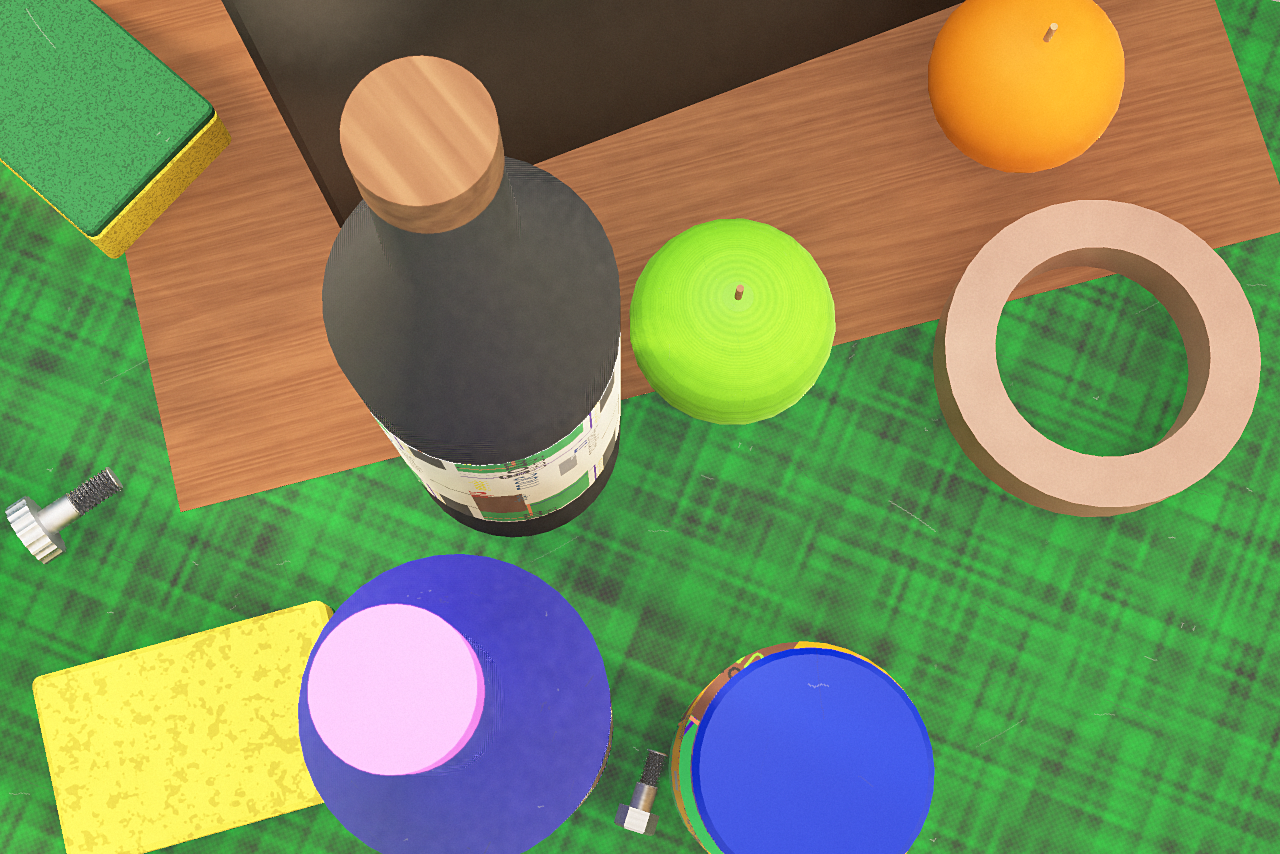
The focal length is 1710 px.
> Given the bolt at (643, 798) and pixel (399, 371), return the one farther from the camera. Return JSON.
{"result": "bolt at (643, 798)"}
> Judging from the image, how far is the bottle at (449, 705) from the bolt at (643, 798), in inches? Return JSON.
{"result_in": 11.6}
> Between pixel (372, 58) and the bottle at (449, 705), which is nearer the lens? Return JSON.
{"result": "bottle at (449, 705)"}
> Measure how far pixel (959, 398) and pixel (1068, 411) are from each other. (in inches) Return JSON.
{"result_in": 2.0}
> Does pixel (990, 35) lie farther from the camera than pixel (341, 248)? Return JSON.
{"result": true}
